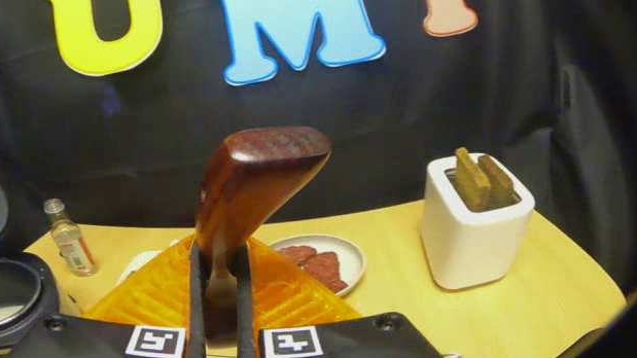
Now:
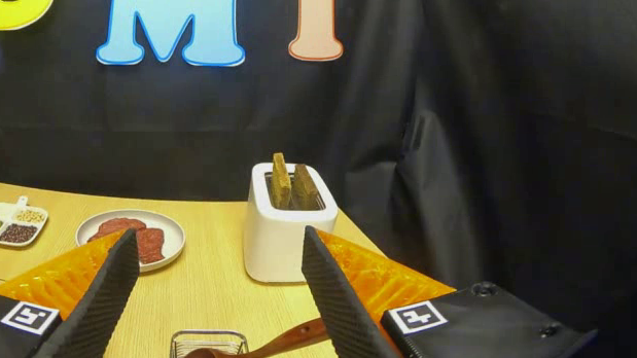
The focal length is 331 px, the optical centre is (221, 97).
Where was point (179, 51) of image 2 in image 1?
[314, 55]
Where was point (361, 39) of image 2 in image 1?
[488, 3]
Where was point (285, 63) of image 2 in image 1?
[422, 44]
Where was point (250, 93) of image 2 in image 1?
[395, 84]
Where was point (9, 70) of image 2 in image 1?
[131, 111]
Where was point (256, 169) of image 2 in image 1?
[432, 168]
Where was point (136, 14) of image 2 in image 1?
[257, 25]
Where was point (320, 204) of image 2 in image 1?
[515, 196]
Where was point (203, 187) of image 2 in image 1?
[365, 196]
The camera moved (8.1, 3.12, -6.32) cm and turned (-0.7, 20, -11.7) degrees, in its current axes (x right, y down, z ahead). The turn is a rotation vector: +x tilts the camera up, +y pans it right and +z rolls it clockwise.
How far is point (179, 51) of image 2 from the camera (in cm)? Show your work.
Same point in image 1: (314, 55)
Lens distortion: too large to triangulate
Estimated depth ≈ 83.3 cm
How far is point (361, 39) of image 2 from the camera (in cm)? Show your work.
Same point in image 1: (488, 3)
Lens distortion: too large to triangulate
Estimated depth ≈ 92.7 cm
